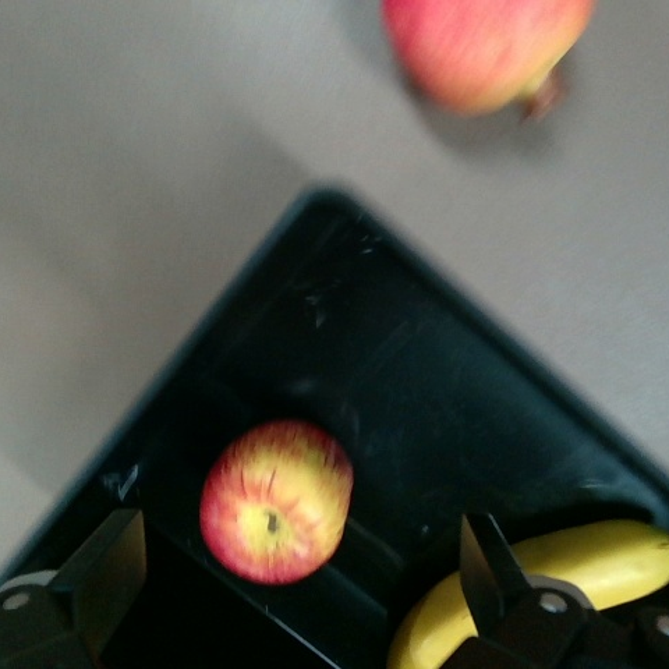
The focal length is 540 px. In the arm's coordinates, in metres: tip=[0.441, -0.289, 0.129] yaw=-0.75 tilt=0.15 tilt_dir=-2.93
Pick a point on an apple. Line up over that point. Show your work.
Apple: pixel (278, 488)
Spot straight below the gripper: (339, 400)
Error right in the image ≈ -0.022 m
Error up in the image ≈ -0.018 m
Image right, in the arm's axes = (cos(yaw), sin(yaw)) = (cos(-0.75), sin(-0.75)) = (0.732, -0.682)
Image up, in the arm's axes = (-sin(yaw), cos(yaw)) = (0.682, 0.732)
Move = error right × image right + error up × image up = -0.022 × (0.732, -0.682) + (-0.018) × (0.682, 0.732) = (-0.028, 0.002) m
New position = tip + move = (0.441, -0.289) + (-0.028, 0.002) = (0.413, -0.287) m
Length of the move = √((-0.028)² + 0.002²) = 0.028 m
Lined up to begin with (within 0.02 m)? 0.028 ≥ 0.02, so no
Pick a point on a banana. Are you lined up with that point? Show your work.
Banana: pixel (618, 560)
Spot straight below the gripper: (339, 400)
Error right in the image ≈ 0.141 m
Error up in the image ≈ -0.069 m
Image right, in the arm's axes = (cos(yaw), sin(yaw)) = (cos(-0.75), sin(-0.75)) = (0.732, -0.682)
Image up, in the arm's axes = (-sin(yaw), cos(yaw)) = (0.682, 0.732)
Move = error right × image right + error up × image up = 0.141 × (0.732, -0.682) + (-0.069) × (0.682, 0.732) = (0.056, -0.147) m
New position = tip + move = (0.441, -0.289) + (0.056, -0.147) = (0.497, -0.436) m
Length of the move = √(0.056² + (-0.147)²) = 0.157 m
Lined up (within 0.02 m)? 0.157 ≥ 0.02, so no
